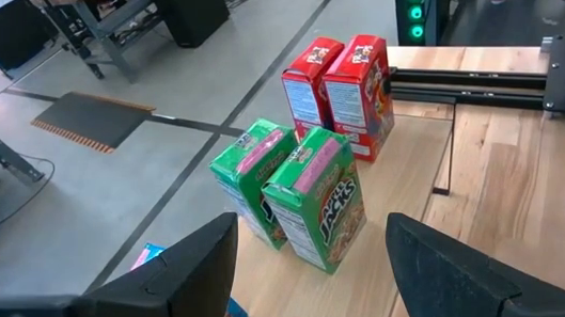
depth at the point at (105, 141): 268.3 centimetres
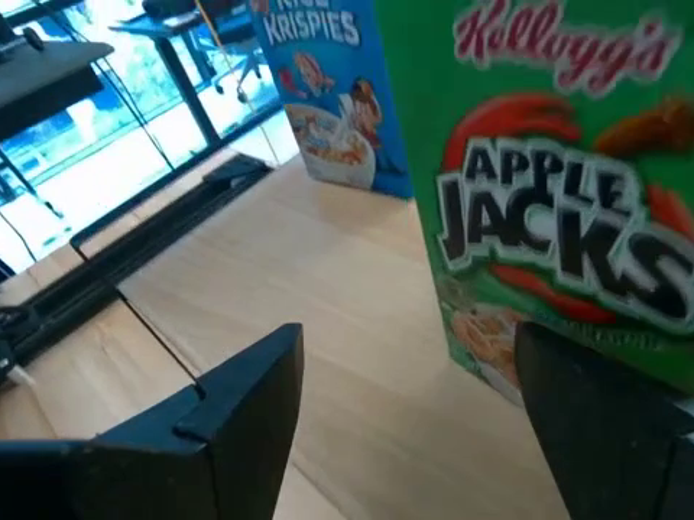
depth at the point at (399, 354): 16.3 centimetres
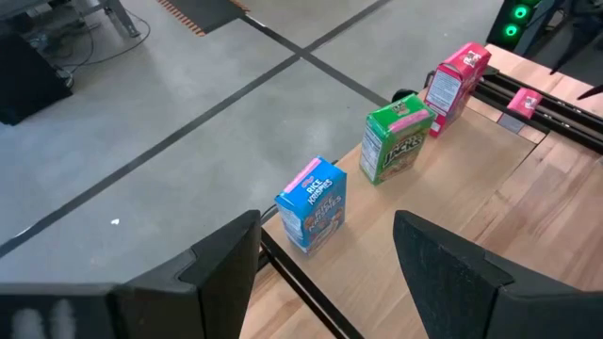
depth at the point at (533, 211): 56.3 centimetres
